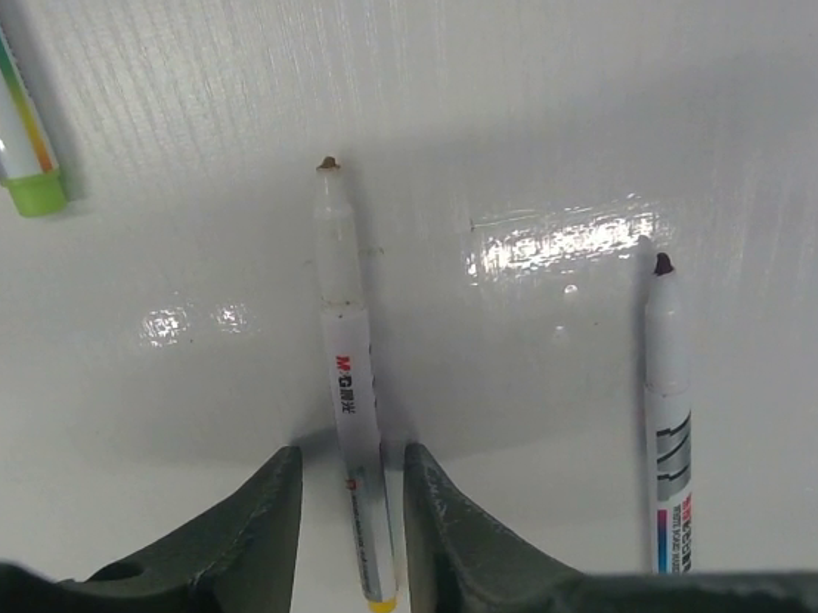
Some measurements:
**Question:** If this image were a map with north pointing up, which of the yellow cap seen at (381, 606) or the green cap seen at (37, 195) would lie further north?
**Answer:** the green cap

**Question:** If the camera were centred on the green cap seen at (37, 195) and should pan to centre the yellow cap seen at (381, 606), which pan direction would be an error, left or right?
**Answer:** left

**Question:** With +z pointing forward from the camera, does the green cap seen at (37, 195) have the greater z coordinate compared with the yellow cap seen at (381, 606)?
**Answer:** no

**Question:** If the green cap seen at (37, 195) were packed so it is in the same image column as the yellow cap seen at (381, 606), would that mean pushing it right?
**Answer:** yes

